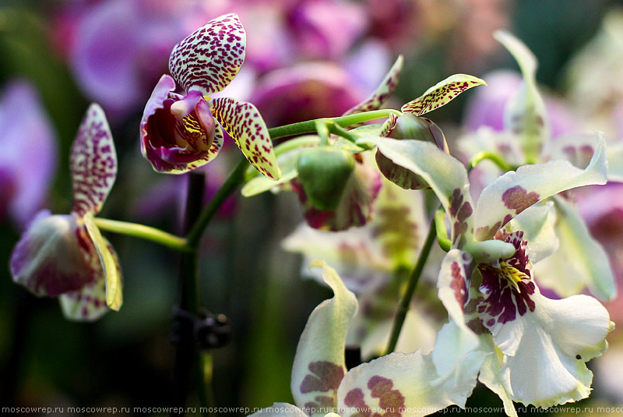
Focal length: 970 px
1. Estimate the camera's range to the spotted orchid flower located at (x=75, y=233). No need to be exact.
I'd say 0.31m.
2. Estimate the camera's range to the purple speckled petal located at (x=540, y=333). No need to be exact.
I'd say 0.27m.
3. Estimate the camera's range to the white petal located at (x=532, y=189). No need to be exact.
I'd say 0.27m.
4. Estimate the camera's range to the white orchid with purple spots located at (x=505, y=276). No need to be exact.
I'd say 0.28m.
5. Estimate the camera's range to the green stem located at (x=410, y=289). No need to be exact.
I'd say 0.30m.
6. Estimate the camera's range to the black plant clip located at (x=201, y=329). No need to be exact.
I'd say 0.31m.
